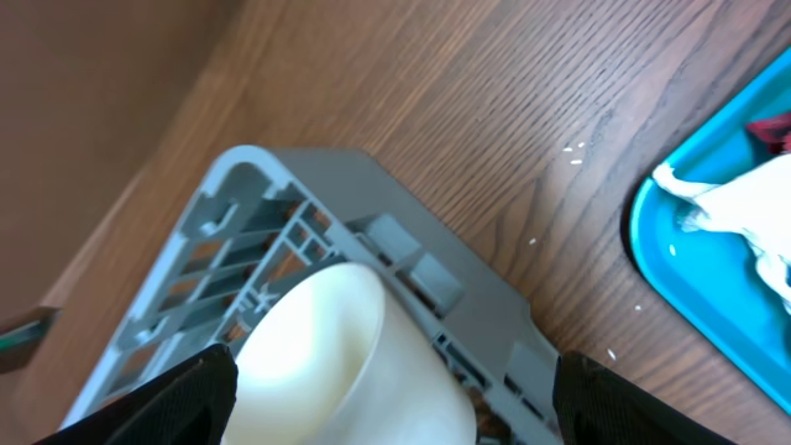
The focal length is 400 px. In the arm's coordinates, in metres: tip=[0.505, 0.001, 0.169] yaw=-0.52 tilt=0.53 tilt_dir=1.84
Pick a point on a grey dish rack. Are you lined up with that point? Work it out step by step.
Grey dish rack: at (294, 210)
Spot straight below the gripper: (499, 255)
Error right in the image ≈ -0.140 m
Error up in the image ≈ 0.025 m
Image right, in the arm's axes = (cos(yaw), sin(yaw)) = (cos(-0.52), sin(-0.52)) = (0.868, -0.497)
Image up, in the arm's axes = (-sin(yaw), cos(yaw)) = (0.497, 0.868)
Move = error right · image right + error up · image up = -0.140 · (0.868, -0.497) + 0.025 · (0.497, 0.868) = (-0.109, 0.091) m
New position = tip + move = (0.505, 0.001) + (-0.109, 0.091) = (0.396, 0.092) m
Distance to move = √((-0.109)² + 0.091²) = 0.142 m
Lined up (within 0.02 m)? 0.142 ≥ 0.02, so no
